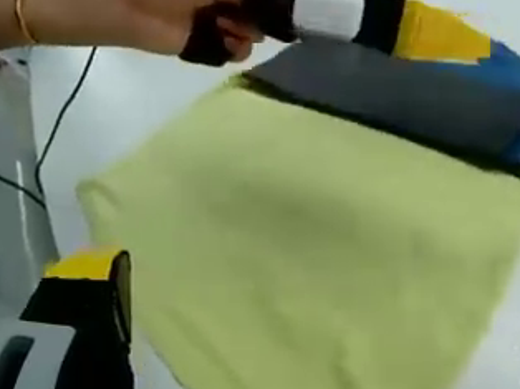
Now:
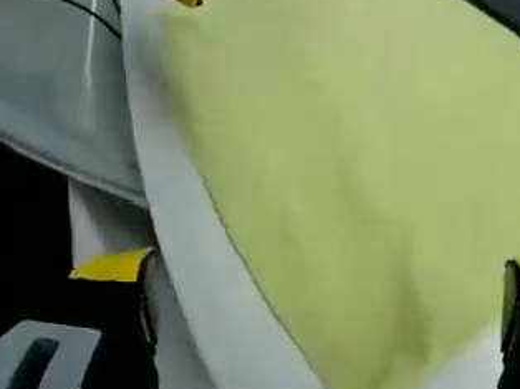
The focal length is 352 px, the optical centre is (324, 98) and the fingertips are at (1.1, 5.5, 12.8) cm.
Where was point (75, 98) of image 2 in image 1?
[18, 269]
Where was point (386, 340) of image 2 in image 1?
out of view
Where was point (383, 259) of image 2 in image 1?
[319, 373]
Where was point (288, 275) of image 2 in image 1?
out of view
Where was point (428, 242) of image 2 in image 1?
[358, 349]
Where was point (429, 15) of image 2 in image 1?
[312, 143]
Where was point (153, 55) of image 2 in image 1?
[75, 222]
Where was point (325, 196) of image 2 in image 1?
[252, 330]
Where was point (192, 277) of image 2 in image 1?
out of view
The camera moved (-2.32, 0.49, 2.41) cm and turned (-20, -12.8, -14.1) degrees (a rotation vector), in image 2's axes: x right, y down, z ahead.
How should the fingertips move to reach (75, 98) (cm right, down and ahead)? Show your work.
Same point in image 1: (18, 269)
Lens distortion: too large to triangulate
Estimated depth ≈ 22.3 cm
Right of the camera ≈ -19.3 cm
Down from the camera ≈ 0.0 cm
Offset = (right, down, depth) - fingertips = (-19.3, 0.0, 22.3) - (1.1, 5.5, 12.8) = (-20.4, -5.5, 9.5) cm
Between the fingers? no
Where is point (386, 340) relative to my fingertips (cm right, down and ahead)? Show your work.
Same point in image 1: out of view, so can't triangulate
Estimated depth ≈ 13.0 cm
Right of the camera ≈ 2.8 cm
Down from the camera ≈ 10.9 cm
Offset = (right, down, depth) - fingertips = (2.8, 10.9, 13.0) - (1.1, 5.5, 12.8) = (1.7, 5.4, 0.2) cm
Between the fingers? no
